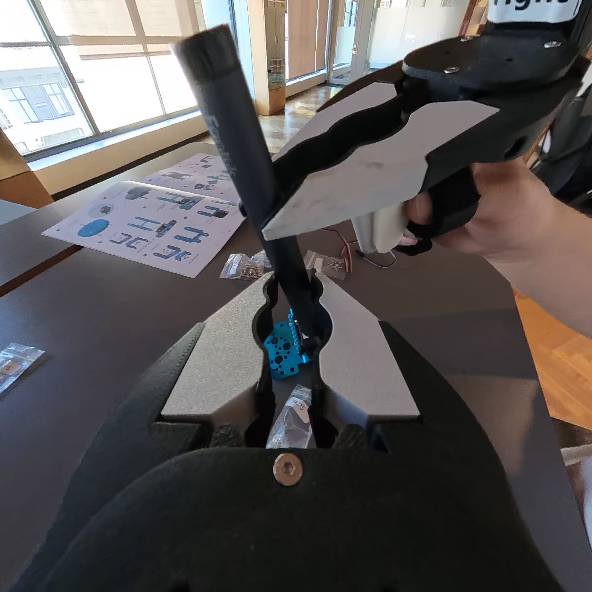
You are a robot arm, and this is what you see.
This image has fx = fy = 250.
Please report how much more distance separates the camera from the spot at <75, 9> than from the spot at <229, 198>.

2107 mm.

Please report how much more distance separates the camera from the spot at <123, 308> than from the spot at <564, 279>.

110 mm.

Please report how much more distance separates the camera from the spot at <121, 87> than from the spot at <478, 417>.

2965 mm.

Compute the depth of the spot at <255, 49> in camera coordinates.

4634 mm.

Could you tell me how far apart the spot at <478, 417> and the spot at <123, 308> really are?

375 mm.

